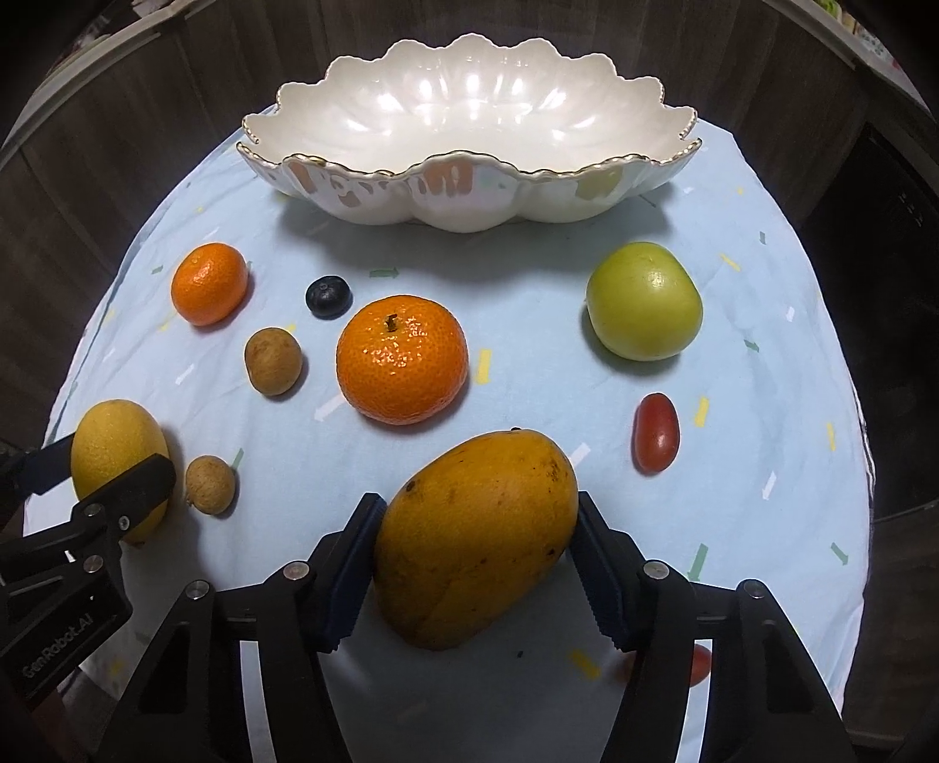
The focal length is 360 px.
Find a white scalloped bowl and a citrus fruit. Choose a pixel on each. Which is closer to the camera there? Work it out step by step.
White scalloped bowl: at (468, 136), depth ≈ 21.0 cm
Citrus fruit: at (402, 361), depth ≈ 11.0 cm
Depths: 11.0 < 21.0
Closer: citrus fruit
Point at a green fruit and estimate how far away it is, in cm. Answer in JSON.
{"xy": [644, 303], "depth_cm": 11.4}
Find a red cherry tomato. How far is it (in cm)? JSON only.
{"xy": [657, 419], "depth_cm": 12.1}
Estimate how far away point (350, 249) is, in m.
0.172
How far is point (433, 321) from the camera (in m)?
0.115
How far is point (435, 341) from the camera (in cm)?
11.3
